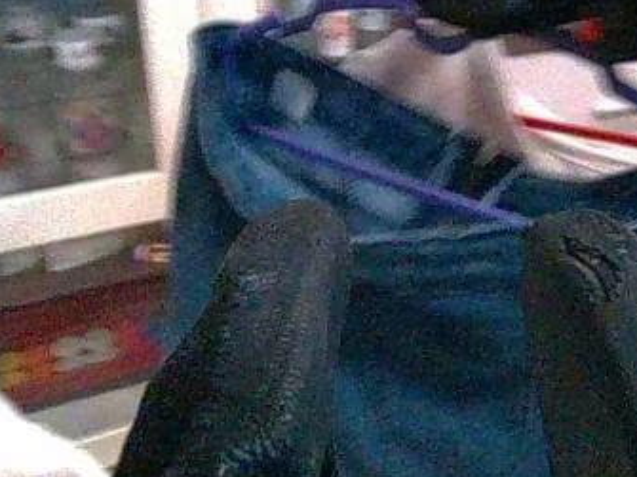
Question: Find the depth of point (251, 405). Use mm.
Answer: 64 mm

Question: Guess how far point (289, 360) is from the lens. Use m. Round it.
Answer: 0.07 m

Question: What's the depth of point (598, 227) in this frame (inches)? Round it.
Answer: 3 in

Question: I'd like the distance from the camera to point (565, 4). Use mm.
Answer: 247 mm

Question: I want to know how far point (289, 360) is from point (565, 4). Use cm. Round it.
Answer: 22 cm

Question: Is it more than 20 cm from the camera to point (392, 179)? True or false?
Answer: true

